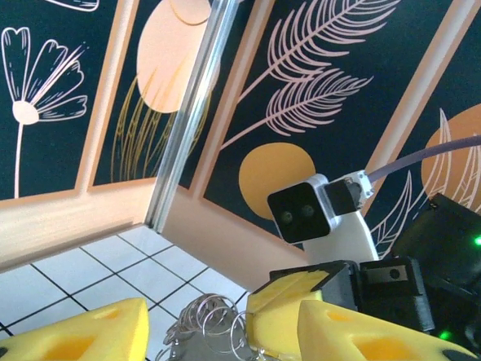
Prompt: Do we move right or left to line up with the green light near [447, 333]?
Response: right

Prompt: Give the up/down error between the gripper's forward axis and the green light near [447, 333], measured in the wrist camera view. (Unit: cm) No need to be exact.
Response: 13 down

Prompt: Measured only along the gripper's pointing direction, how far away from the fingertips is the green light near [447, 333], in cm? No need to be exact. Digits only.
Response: 10

